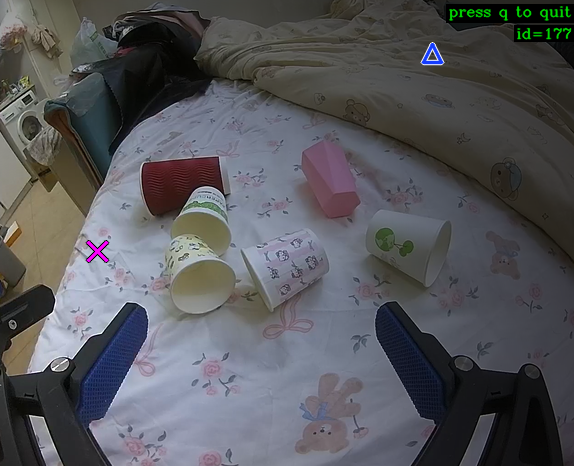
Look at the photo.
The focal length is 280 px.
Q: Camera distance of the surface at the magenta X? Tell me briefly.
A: Around 36.0 cm.
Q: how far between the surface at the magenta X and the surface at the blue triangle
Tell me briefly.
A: About 90.9 cm, straight-line.
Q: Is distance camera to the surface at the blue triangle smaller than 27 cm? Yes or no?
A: No
